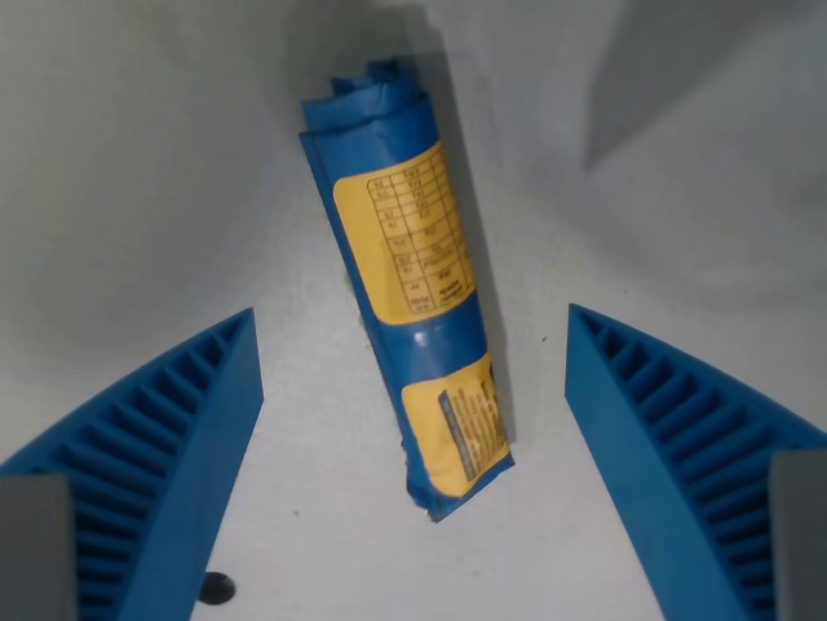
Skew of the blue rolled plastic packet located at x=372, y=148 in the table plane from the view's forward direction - 10°
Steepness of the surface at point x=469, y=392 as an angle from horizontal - 16°
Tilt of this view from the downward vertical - 25°
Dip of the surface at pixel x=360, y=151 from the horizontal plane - 21°
